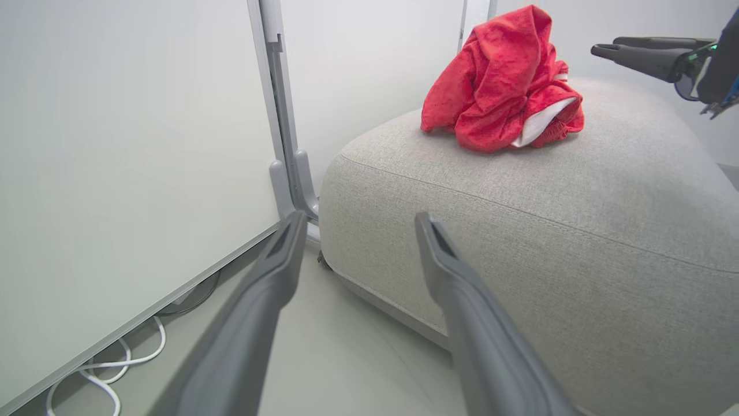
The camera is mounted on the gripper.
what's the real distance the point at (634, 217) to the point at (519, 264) Estimated: 11.7 cm.
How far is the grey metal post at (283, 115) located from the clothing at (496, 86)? Just about 48.2 cm.
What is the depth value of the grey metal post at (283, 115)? Close to 65.8 cm.
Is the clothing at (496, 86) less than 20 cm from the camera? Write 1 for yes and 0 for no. 0
